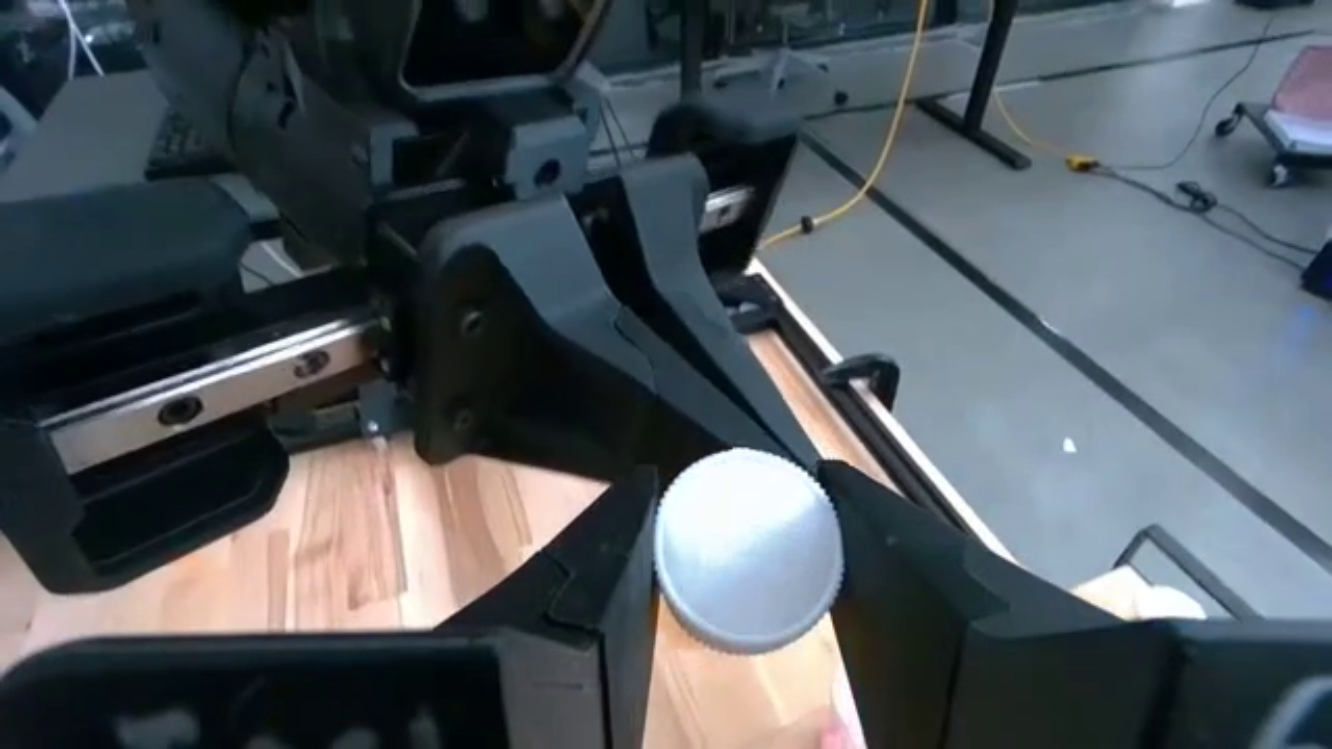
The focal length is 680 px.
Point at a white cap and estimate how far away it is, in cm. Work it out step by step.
Location: (746, 541)
Edge pixels: (748, 450), (748, 652)
Apparent size = 652 - 450 = 202 px
True size ≈ 2.6 cm
Depth = focal length * true size / apparent size = 680 * 2.6 / 202 = 8.8 cm
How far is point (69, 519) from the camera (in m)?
0.106
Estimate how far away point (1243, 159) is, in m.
2.869
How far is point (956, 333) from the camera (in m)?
2.073
